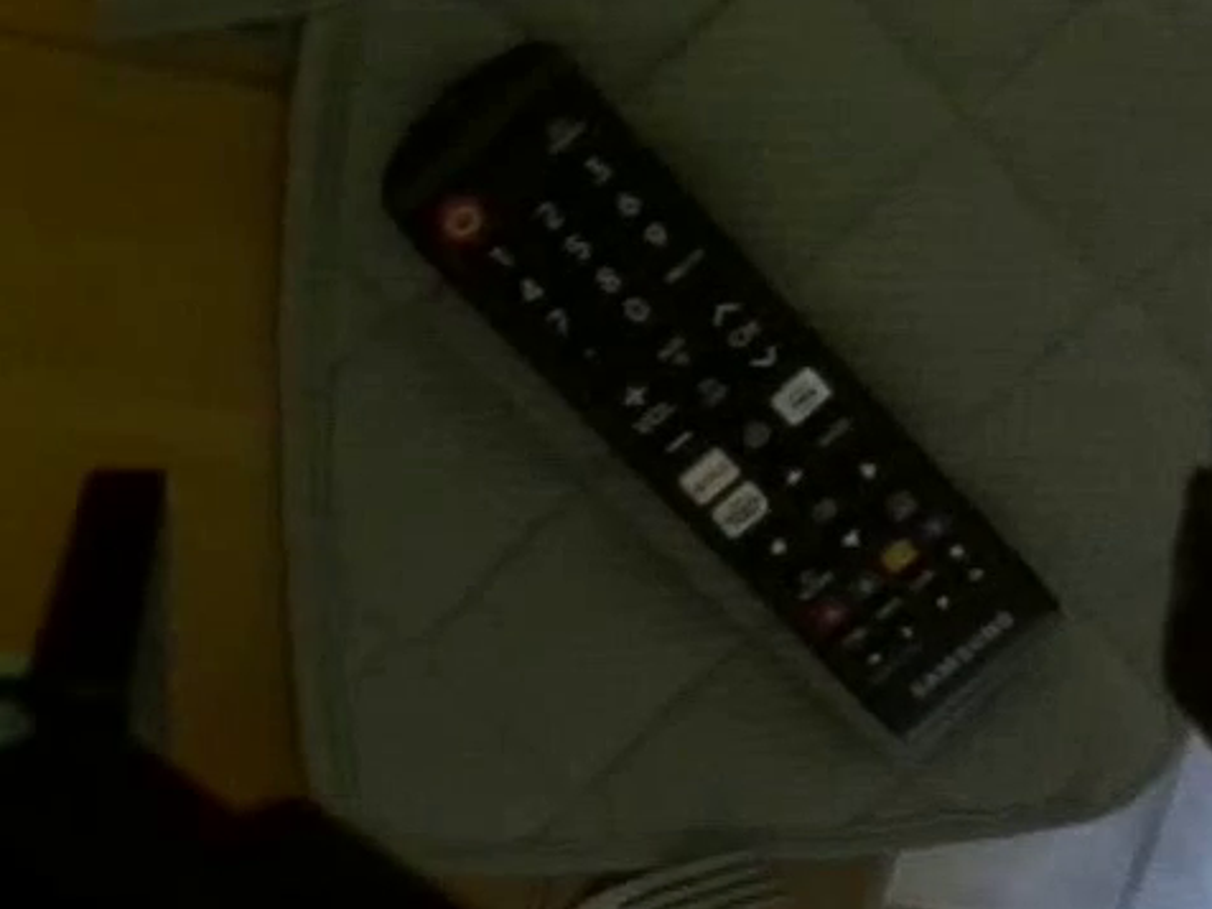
Does the grey pot holder at (1037, 133) come after or before the image centre in a left-to-right scan? after
Would you need to subtract from the grey pot holder at (1037, 133)'s x-coordinate to reach the centre's x? yes
